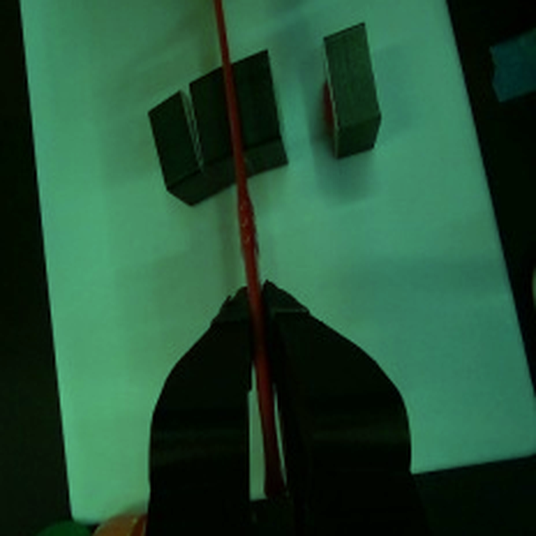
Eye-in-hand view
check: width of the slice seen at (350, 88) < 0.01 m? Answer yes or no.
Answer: No
